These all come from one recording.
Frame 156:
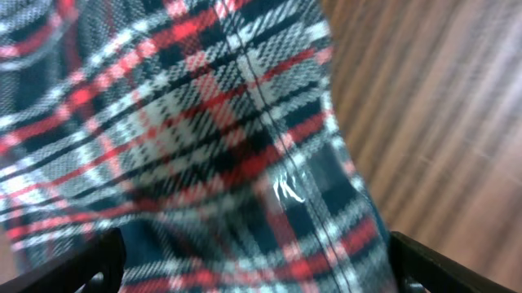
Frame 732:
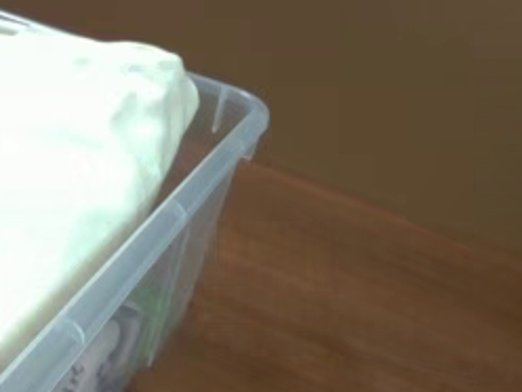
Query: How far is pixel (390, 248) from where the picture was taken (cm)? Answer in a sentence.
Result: The z-distance from the camera to pixel (390, 248) is 56.0 cm.
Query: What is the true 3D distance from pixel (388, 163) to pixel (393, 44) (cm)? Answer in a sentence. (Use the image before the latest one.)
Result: In the real scene, pixel (388, 163) and pixel (393, 44) are separated by 4.6 cm, point to point.
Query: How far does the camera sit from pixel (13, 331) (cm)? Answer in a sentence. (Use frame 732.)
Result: The distance between the lens and pixel (13, 331) is 21.1 cm.
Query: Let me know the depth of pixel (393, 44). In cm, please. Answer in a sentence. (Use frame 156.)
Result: From where the picture was taken, pixel (393, 44) is about 10.1 cm away.
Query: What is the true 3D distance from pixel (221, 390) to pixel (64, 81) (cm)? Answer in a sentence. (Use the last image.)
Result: The distance of pixel (221, 390) from pixel (64, 81) is about 18.0 cm.
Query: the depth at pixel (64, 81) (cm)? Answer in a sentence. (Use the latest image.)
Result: Pixel (64, 81) lies at roughly 30.4 cm from the camera.
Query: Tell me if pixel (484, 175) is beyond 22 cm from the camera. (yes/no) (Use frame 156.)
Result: No
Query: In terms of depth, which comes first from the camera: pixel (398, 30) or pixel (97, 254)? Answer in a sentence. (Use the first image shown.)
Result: Between pixel (398, 30) and pixel (97, 254), the one closer to the camera is pixel (97, 254).
